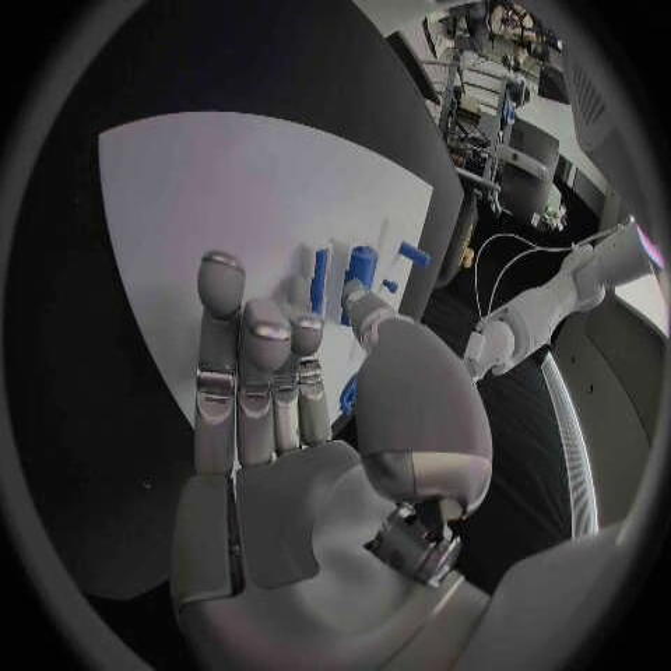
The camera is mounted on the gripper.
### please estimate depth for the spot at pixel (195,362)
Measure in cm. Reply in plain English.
Its depth is about 10.9 centimeters.

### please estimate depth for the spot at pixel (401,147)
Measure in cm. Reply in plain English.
Its depth is about 16.6 centimeters.

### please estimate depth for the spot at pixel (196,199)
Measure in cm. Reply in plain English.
Its depth is about 7.1 centimeters.

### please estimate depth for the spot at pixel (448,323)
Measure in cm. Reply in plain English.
Its depth is about 192.8 centimeters.

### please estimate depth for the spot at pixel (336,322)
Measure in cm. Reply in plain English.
Its depth is about 21.6 centimeters.

